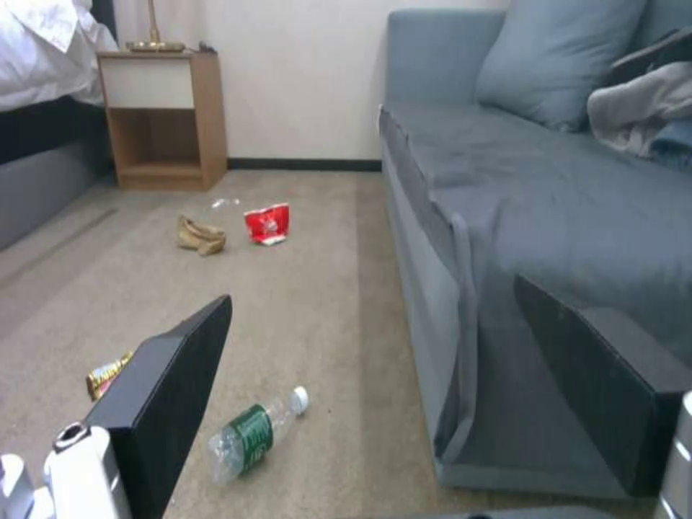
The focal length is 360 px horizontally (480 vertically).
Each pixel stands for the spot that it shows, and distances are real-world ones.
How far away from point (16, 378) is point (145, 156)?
1.234 meters

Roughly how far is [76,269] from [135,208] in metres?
0.428

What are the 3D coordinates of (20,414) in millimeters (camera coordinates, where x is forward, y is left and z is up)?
(612, 565, -210)

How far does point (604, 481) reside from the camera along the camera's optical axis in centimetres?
42.2

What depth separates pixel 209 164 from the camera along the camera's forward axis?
162.3cm

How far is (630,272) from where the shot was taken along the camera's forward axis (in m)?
0.352

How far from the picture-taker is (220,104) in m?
1.749

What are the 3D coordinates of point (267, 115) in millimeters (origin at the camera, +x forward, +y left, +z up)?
(1810, 400, 530)

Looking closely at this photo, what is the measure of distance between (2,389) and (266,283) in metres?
0.546

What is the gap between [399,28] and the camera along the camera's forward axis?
154.5 centimetres

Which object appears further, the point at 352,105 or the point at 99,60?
the point at 352,105

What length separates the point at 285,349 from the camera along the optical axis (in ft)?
2.502

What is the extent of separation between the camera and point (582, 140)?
33.09 inches

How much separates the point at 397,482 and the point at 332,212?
97.9 cm

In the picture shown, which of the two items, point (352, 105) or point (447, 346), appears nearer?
point (447, 346)

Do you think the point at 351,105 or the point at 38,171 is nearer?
the point at 38,171

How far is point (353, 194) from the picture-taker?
159.7 centimetres

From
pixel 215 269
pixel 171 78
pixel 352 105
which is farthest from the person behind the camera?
pixel 352 105

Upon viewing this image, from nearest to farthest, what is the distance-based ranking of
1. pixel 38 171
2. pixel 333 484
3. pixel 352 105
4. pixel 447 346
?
pixel 447 346
pixel 333 484
pixel 38 171
pixel 352 105

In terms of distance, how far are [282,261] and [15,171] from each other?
0.915m

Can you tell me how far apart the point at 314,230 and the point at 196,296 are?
47.2cm

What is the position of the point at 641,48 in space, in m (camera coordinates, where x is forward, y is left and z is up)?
(0.907, -0.759, 0.396)

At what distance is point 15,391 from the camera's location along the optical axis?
65.5cm
